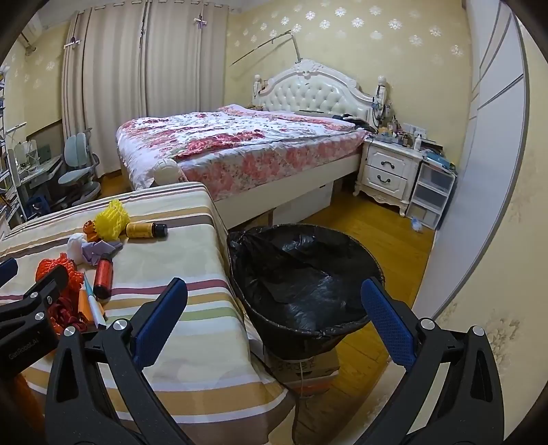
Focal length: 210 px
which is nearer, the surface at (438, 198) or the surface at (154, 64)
The surface at (438, 198).
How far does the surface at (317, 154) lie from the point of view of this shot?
4.1 feet.
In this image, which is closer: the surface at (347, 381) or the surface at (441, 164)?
The surface at (347, 381).
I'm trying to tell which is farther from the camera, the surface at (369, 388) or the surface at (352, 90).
The surface at (352, 90).
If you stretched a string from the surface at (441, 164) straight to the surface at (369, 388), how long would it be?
5.3 feet.
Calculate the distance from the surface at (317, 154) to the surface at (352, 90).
4.1 feet.
